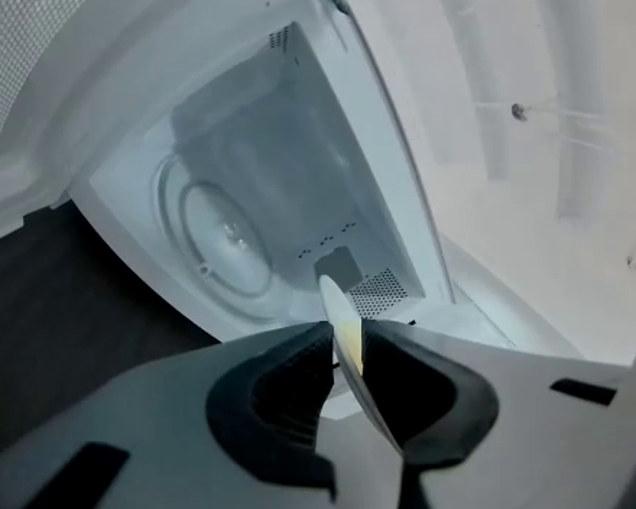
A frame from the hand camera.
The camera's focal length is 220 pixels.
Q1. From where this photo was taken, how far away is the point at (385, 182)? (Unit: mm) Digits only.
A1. 158

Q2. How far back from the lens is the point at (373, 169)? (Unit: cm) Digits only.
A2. 15.2

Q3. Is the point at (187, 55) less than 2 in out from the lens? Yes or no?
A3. no

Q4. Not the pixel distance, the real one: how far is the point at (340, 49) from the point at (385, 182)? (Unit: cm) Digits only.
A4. 10.1

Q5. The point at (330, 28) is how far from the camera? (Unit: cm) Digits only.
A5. 9.2

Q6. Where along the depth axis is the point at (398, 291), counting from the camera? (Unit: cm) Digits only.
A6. 26.5

